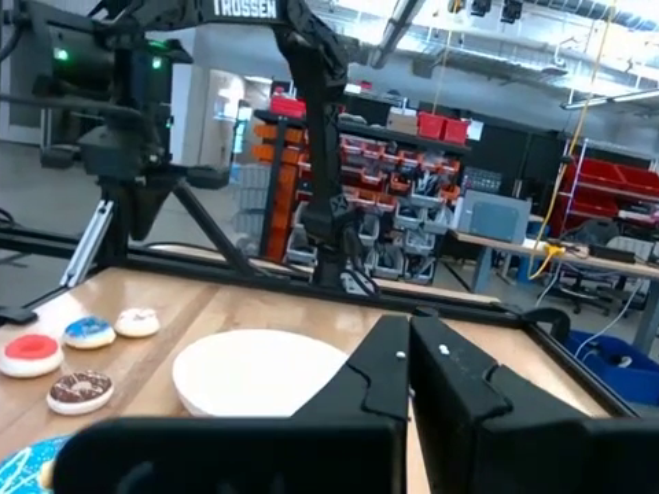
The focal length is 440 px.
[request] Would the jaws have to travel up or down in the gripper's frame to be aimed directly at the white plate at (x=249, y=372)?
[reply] Shift down.
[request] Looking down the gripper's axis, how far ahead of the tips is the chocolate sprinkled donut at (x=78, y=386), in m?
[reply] About 0.224 meters along the axis.
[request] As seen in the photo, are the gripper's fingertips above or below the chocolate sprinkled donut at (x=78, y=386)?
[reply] In the photo, the gripper's fingertips are above the chocolate sprinkled donut at (x=78, y=386).
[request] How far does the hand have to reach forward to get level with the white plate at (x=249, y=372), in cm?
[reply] 31.0 centimeters in the pointing direction.
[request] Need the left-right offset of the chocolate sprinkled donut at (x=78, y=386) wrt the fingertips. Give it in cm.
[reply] 26.3 centimeters to the left, more or less.
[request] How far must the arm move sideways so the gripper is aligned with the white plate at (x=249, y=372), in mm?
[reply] About 138 millimeters to the left.
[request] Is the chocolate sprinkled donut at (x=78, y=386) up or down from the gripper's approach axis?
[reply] You'd move down.
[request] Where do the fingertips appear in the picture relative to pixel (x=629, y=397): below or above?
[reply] The fingertips appear above pixel (x=629, y=397) in the picture.
